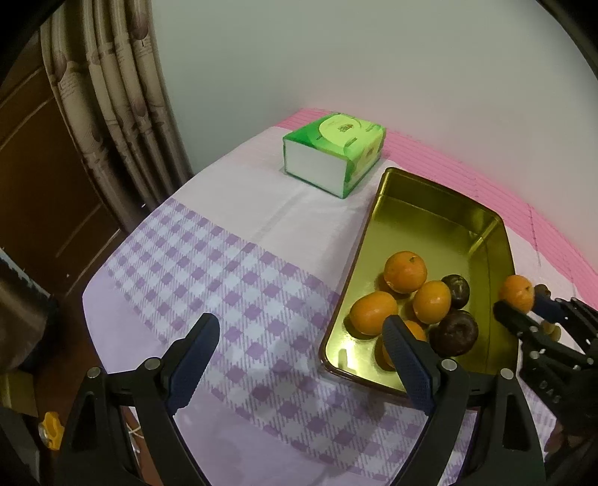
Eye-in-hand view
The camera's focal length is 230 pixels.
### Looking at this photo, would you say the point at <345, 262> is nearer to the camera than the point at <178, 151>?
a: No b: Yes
b: Yes

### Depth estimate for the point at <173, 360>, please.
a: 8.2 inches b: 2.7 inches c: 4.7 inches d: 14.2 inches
b: 2.7 inches

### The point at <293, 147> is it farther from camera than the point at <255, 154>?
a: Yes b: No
b: No

